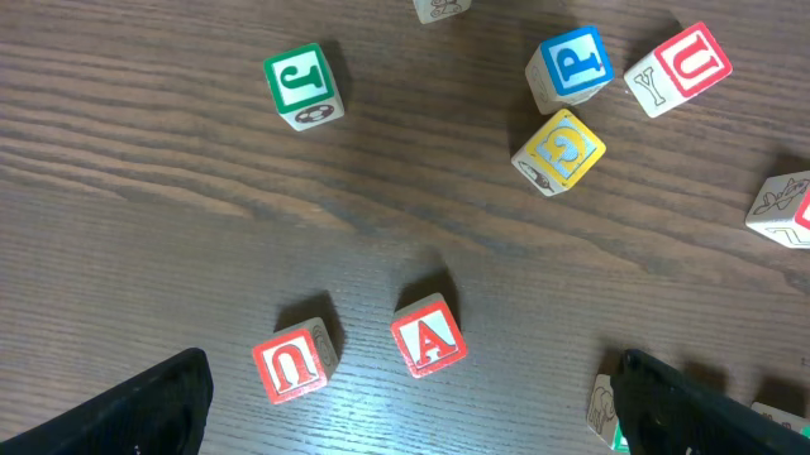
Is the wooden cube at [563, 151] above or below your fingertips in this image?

above

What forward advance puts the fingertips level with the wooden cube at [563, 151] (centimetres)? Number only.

13

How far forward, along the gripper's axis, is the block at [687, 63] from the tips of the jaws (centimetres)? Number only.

15

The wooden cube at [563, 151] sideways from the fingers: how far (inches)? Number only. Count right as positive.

+3

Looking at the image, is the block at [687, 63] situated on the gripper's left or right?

right

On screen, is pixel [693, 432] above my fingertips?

no

